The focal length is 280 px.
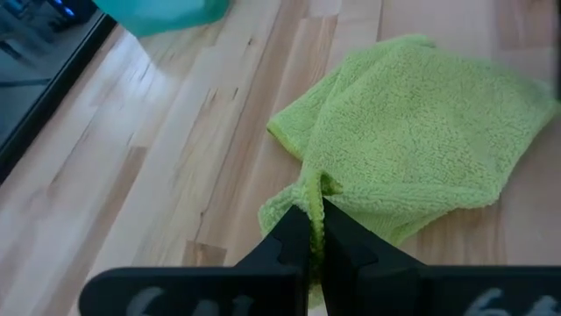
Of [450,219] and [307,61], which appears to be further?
[307,61]

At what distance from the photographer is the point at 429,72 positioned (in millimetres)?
205

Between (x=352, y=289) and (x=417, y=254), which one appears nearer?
(x=352, y=289)

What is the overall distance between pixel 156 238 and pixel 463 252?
22.9cm

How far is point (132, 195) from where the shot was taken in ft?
0.909

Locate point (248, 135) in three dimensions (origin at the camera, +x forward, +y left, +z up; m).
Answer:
(0.265, 0.032, 0.023)

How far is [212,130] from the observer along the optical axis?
0.931ft

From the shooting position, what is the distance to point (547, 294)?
0.035 meters

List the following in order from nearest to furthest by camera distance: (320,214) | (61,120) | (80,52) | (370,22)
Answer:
(320,214) < (370,22) < (61,120) < (80,52)

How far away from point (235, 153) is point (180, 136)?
0.247ft

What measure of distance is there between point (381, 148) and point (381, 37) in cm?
13.3

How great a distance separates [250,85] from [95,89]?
0.258 metres

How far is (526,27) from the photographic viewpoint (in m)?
0.223

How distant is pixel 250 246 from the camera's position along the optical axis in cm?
21.2

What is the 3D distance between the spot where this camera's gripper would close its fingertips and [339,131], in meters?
0.114

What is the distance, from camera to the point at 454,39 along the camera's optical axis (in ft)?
0.789

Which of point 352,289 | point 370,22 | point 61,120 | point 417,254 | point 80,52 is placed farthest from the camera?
point 80,52

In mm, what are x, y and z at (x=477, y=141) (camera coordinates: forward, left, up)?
(179, -124, 12)

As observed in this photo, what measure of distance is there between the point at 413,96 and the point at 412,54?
3.4 cm

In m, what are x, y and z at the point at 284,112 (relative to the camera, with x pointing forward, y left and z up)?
(0.248, -0.001, 0.042)

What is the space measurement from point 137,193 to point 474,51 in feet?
1.067

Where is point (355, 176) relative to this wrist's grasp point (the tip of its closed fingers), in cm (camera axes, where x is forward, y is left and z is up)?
(8.5, -4.0, 0.8)

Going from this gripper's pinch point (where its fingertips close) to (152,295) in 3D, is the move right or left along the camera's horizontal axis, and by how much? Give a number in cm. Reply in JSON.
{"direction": "left", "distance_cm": 2.7}

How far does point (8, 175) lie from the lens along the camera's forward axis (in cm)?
36.8

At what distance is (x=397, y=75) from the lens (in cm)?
21.0

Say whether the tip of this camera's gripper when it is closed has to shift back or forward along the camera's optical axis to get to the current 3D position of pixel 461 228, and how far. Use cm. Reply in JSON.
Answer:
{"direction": "forward", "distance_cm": 6.2}

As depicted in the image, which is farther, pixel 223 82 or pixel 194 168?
pixel 223 82
